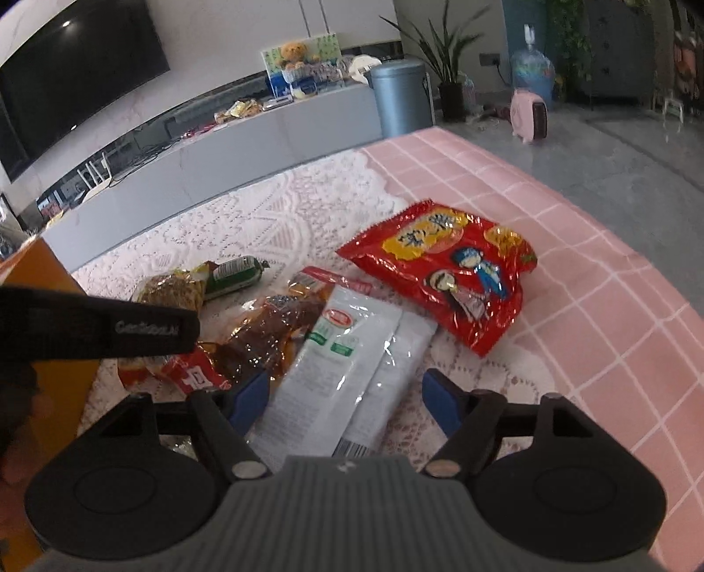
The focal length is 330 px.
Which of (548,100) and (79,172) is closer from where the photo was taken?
(79,172)

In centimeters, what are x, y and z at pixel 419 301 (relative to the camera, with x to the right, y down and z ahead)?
(4.0, 0.3, 18.0)

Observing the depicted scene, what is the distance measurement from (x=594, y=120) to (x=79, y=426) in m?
2.45

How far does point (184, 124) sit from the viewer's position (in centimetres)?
144.9

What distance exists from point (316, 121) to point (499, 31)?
141.5 centimetres

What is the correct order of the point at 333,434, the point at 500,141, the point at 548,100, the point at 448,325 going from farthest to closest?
the point at 548,100
the point at 500,141
the point at 448,325
the point at 333,434

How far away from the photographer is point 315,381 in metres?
0.16

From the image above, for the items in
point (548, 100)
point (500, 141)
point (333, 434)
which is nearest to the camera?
point (333, 434)

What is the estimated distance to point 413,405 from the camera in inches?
6.02

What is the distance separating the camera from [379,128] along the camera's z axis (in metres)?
1.47

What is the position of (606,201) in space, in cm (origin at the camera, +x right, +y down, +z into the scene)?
(89.9, -32.6, 84.6)

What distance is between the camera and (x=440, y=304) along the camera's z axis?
0.17 m

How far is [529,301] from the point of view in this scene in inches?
7.01

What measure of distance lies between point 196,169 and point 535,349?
1.58 meters

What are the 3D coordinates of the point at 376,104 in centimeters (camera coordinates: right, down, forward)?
(13.8, -91.3, 138.0)

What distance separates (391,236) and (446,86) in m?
1.72

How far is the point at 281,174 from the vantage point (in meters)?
0.40

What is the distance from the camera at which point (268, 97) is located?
146.7cm

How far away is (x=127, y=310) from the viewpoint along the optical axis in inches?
3.51

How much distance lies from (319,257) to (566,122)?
197.1 centimetres

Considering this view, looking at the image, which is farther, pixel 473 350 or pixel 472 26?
pixel 472 26

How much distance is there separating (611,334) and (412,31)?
191.6 cm

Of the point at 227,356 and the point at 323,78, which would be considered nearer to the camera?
the point at 227,356
